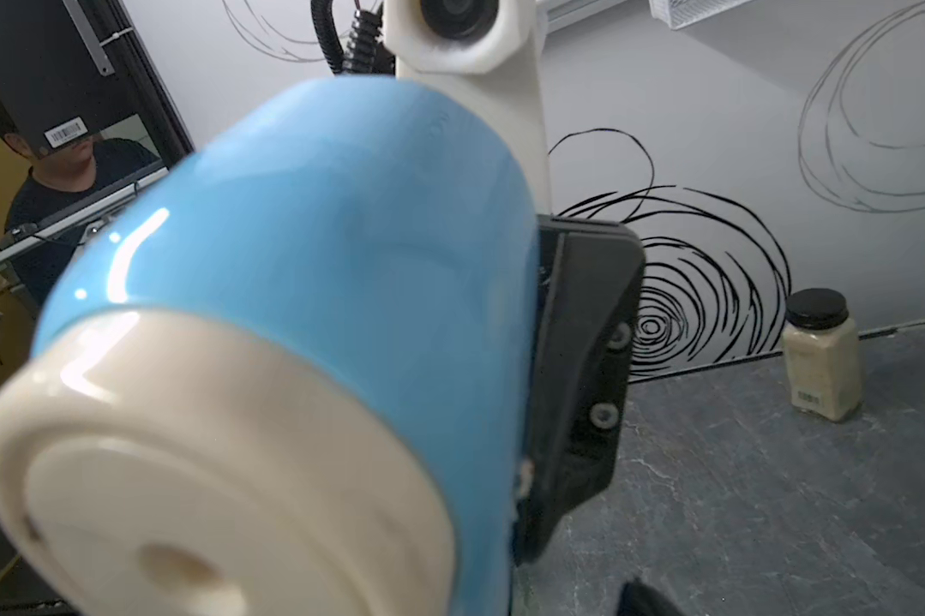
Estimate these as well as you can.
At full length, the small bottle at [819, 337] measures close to 0.112 m.
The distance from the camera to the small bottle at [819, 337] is 0.485 m.
